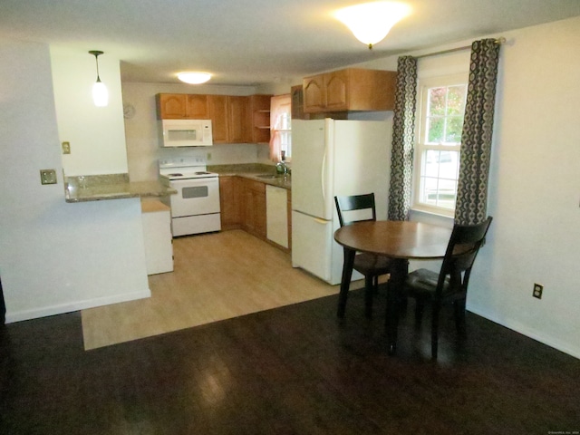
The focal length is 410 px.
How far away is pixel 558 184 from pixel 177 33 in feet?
9.51

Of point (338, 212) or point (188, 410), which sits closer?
point (188, 410)

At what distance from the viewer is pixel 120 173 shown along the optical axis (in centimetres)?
406

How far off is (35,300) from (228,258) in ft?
7.00

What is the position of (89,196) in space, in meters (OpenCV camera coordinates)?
(-1.71, -0.18, 3.48)

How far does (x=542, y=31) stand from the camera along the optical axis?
9.21ft

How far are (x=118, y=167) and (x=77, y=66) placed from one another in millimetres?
964

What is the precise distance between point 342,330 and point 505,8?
8.04 ft

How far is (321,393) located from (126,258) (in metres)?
2.29

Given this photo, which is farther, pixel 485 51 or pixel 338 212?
pixel 338 212

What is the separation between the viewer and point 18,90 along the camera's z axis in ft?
10.5

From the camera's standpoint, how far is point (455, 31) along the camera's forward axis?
302cm

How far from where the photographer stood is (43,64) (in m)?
3.26

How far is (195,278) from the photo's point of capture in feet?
14.5

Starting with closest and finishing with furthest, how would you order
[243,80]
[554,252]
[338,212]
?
[554,252] → [338,212] → [243,80]

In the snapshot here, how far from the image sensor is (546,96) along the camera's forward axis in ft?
9.35

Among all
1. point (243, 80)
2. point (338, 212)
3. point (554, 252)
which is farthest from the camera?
point (243, 80)

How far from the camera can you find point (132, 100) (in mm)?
6031

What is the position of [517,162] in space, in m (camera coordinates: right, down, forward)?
(1.71, -0.41, 3.08)

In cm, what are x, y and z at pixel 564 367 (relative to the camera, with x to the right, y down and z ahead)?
(182, 99, 271)

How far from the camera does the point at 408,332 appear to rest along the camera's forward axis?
3230 mm

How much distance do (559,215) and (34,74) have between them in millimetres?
4081

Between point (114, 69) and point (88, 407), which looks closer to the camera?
point (88, 407)
